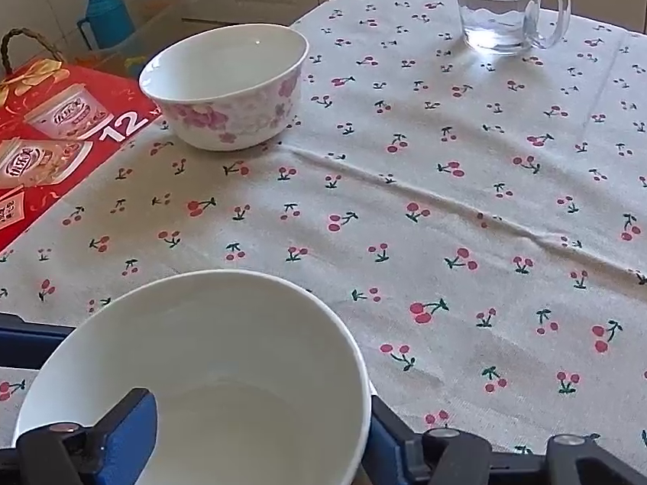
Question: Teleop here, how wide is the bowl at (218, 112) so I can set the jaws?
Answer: 0.09 meters

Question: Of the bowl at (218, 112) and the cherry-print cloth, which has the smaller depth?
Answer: the cherry-print cloth

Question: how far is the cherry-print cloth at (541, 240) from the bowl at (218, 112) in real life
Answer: 0.19 meters

